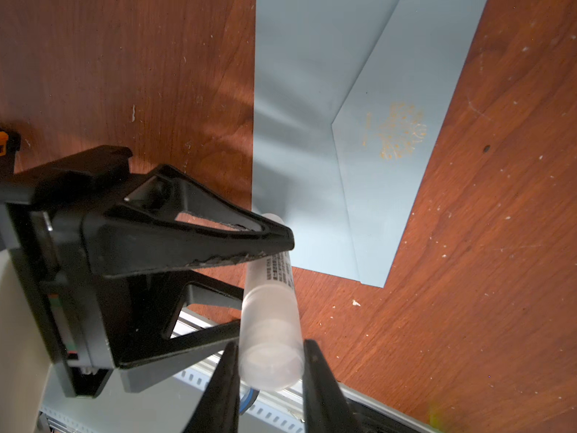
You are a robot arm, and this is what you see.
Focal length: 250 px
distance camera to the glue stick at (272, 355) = 0.09 m
